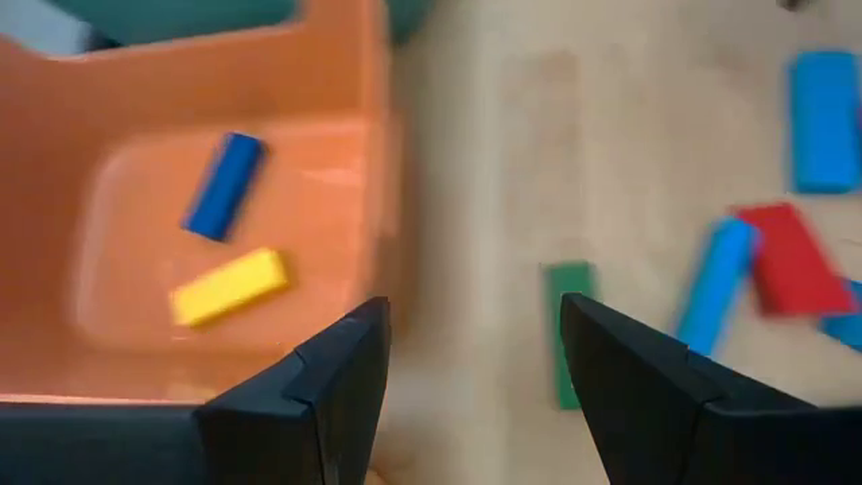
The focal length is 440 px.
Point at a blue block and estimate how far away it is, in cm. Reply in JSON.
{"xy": [221, 185], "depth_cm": 28.1}
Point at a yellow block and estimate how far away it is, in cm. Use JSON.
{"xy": [230, 286], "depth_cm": 26.2}
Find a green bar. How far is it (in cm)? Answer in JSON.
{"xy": [569, 280], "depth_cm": 22.8}
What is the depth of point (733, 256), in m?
0.206
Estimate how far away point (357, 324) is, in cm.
8.7
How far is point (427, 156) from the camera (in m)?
0.275
